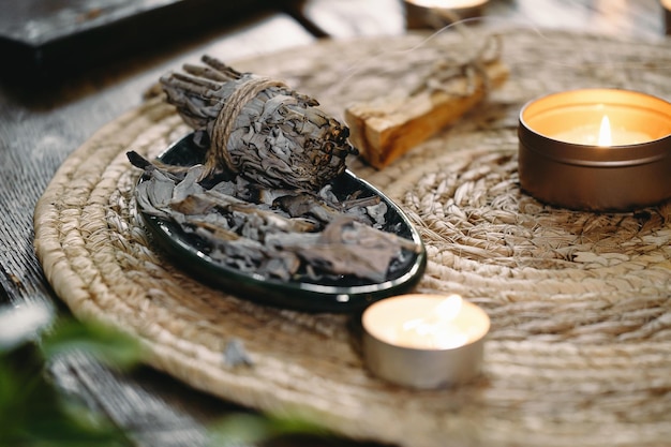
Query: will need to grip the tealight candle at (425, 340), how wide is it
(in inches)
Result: ~1.4 inches
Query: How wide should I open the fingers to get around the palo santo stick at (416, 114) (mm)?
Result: ~19 millimeters
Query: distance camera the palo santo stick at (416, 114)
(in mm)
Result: ~535 millimeters
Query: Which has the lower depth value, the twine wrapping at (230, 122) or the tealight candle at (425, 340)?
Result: the tealight candle
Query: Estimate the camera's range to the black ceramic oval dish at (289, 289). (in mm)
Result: ~407 millimeters
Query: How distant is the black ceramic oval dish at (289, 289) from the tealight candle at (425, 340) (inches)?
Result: ~1.8 inches
